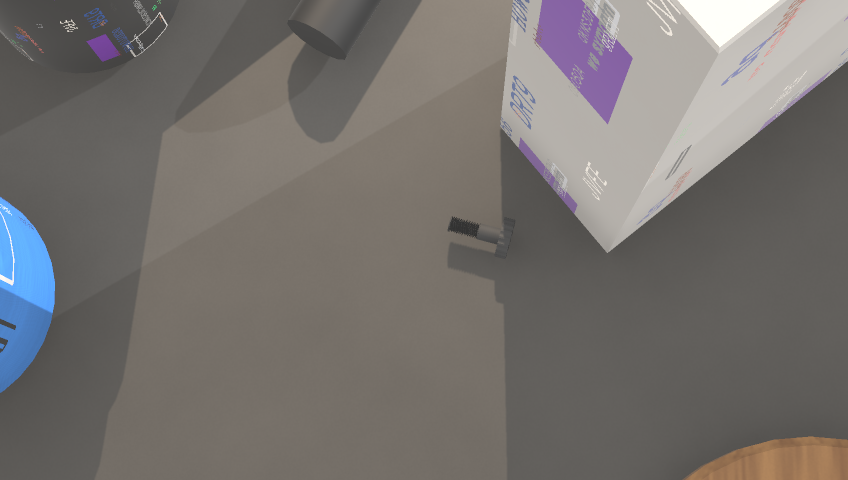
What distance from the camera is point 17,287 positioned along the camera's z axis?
42.8cm

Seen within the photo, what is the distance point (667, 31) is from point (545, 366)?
0.201 meters

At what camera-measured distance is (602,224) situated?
0.448 metres

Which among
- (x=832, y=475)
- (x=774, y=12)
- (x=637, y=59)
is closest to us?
(x=774, y=12)

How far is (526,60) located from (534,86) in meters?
0.014

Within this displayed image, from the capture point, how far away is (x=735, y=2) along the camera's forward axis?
269 mm

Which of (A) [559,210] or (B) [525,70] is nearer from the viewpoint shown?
(B) [525,70]

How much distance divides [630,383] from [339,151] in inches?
5.24

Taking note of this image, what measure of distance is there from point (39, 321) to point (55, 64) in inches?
3.70

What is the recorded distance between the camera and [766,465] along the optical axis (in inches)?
17.36

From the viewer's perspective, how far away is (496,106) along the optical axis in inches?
19.04

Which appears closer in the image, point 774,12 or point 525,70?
point 774,12

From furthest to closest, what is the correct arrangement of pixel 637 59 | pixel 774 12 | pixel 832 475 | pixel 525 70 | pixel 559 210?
pixel 559 210, pixel 832 475, pixel 525 70, pixel 637 59, pixel 774 12

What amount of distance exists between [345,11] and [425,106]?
0.150ft

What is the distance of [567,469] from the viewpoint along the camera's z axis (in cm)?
45.6

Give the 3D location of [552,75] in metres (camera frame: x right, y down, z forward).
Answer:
(0.037, -0.047, 0.380)

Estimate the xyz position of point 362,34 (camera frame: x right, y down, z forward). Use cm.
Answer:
(-2.3, -7.6, 49.1)

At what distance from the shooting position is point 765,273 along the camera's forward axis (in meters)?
0.468

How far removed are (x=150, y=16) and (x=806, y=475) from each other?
0.904 ft

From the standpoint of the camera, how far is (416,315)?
46.8 cm

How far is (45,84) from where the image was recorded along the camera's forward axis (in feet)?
1.607

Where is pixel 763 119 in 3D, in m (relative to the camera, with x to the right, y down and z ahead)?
(0.115, -0.041, 0.450)
